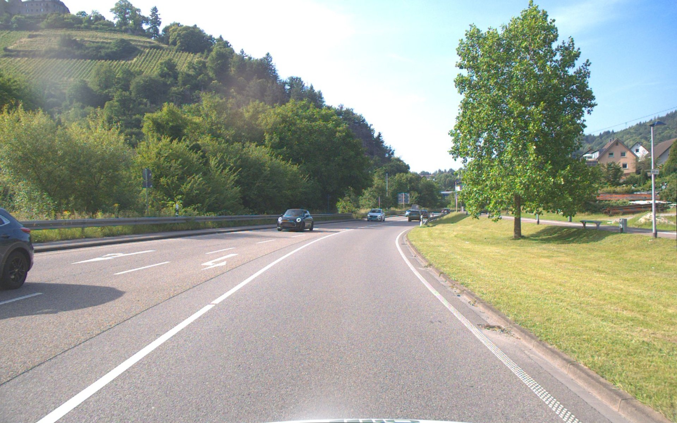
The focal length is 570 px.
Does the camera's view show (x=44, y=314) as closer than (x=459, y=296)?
Yes

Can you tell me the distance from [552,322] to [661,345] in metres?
1.39

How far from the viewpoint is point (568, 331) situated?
22.3ft

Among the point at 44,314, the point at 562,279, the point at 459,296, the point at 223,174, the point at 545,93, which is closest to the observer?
the point at 44,314

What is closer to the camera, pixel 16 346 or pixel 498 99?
pixel 16 346

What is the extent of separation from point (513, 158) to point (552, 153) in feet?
6.31

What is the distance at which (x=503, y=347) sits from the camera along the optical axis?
638cm

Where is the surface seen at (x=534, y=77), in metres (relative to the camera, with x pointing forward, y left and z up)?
(28.07, -9.40, 6.14)

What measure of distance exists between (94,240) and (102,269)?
8.57 meters

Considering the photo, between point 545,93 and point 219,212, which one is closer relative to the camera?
point 545,93

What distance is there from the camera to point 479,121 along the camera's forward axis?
97.9 feet

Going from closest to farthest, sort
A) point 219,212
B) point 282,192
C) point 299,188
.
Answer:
point 219,212 < point 282,192 < point 299,188

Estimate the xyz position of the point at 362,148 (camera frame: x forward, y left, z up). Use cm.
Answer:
(6911, -221, 692)

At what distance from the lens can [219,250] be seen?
19777mm

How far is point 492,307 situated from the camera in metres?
8.70

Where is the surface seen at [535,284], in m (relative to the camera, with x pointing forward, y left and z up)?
(11.39, -3.83, -1.47)

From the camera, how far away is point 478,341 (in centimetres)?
671

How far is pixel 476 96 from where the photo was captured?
3127cm

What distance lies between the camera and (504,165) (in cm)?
3046

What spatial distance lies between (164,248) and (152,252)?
192 cm

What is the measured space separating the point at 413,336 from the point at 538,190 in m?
22.8

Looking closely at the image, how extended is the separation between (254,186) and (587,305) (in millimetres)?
38523

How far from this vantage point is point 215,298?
949 cm
